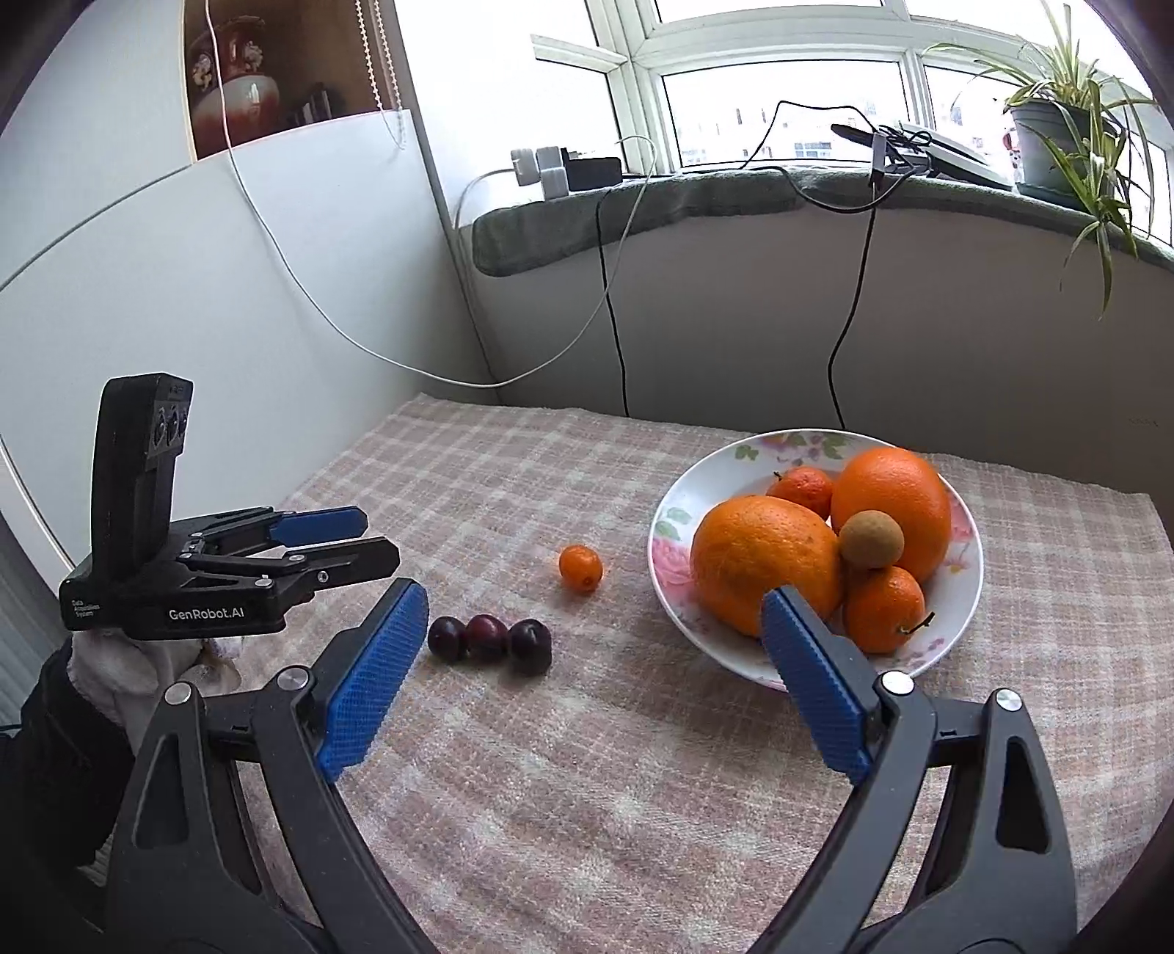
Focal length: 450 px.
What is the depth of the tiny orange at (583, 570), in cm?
24.9
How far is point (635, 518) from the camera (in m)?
0.29
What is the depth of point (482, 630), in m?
0.22
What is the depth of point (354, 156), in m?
0.40
